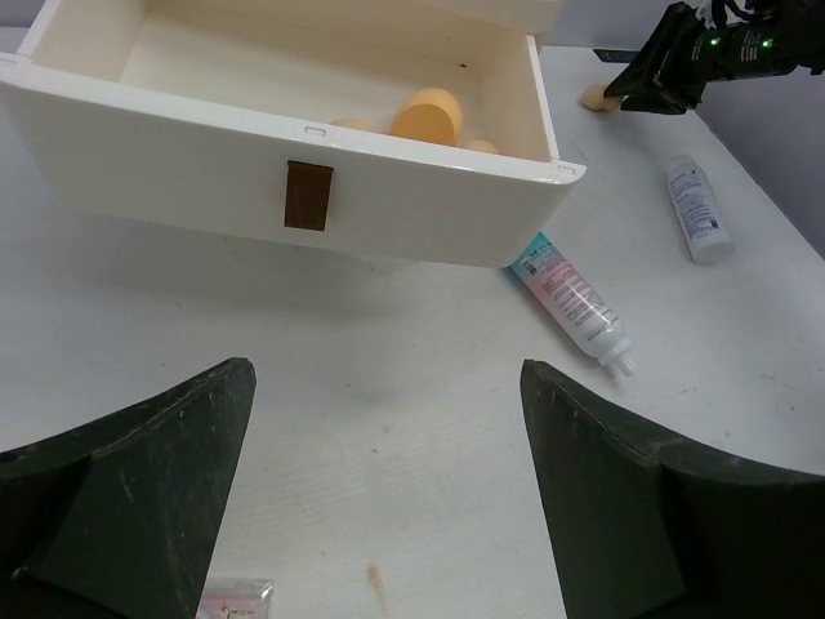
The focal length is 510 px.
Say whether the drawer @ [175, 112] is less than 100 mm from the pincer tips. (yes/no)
No
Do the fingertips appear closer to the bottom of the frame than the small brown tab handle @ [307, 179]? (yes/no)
Yes
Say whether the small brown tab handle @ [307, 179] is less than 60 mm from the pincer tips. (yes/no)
No
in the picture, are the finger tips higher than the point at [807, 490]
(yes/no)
Yes
